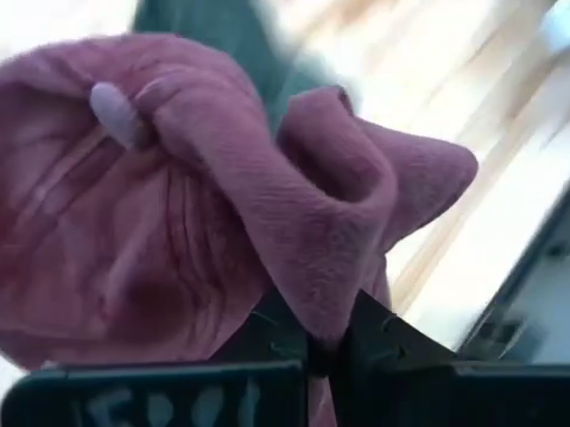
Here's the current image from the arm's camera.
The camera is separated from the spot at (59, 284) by 0.121 m.
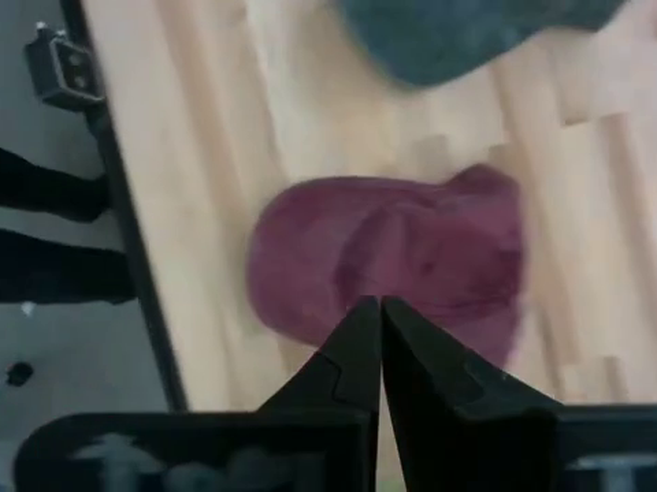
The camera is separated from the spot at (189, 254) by 0.411 m.
